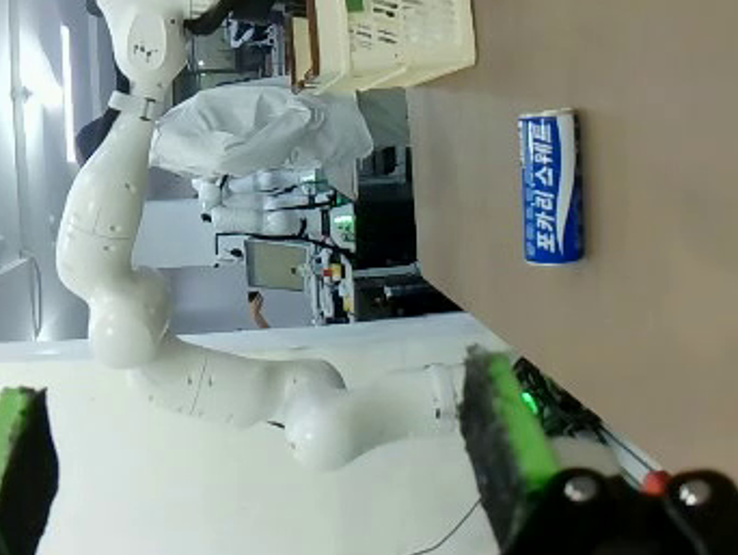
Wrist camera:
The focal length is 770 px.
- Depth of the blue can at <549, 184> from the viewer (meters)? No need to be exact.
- roughly 0.64 m
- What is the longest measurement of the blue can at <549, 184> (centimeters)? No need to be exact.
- roughly 13 cm
